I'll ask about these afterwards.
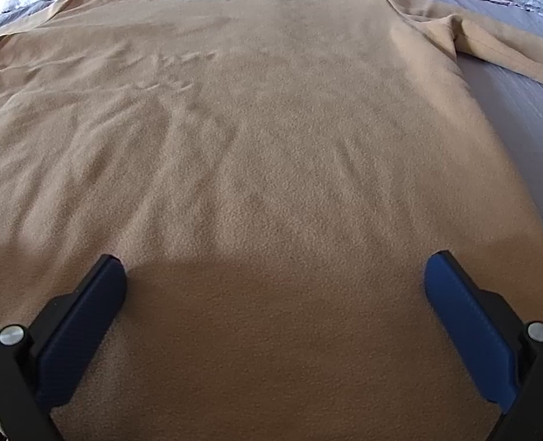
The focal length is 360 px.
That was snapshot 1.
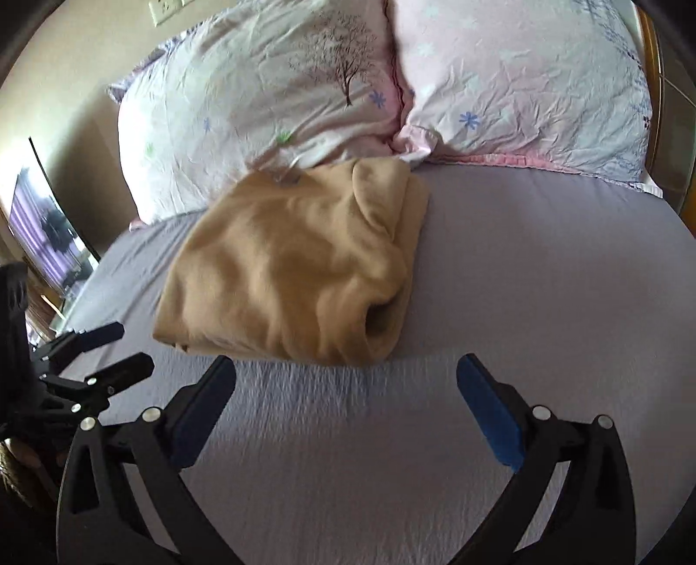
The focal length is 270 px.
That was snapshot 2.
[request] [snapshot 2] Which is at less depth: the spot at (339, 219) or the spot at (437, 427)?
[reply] I'd say the spot at (437, 427).
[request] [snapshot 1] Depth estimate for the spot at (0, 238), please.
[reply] About 12.4 cm.
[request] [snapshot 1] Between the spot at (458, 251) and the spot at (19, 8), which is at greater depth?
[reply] That's the spot at (19, 8).
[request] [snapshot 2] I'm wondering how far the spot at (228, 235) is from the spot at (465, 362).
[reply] It comes to 19.1 cm.
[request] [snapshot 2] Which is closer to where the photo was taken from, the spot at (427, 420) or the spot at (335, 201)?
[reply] The spot at (427, 420) is closest.
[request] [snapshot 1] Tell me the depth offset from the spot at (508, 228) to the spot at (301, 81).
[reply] by 7.2 cm
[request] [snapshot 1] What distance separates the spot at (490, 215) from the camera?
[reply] 12.6 cm, roughly.
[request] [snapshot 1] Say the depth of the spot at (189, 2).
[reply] Depth: 30.1 cm.
